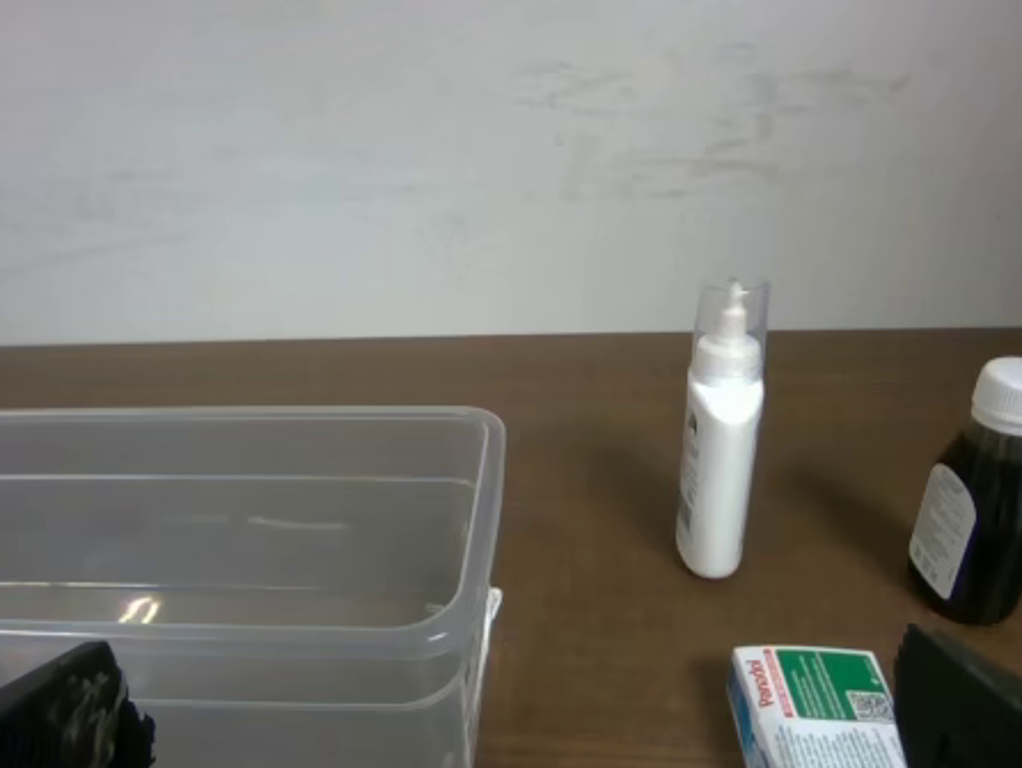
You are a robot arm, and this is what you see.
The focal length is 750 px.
The breadth of the white bottle at pixel (727, 390) is about 3 cm.
At full length, the white bottle at pixel (727, 390) measures close to 14 cm.
Of the two, the green-and-white box at pixel (810, 691) and the white bottle at pixel (727, 390), the farther is the white bottle.
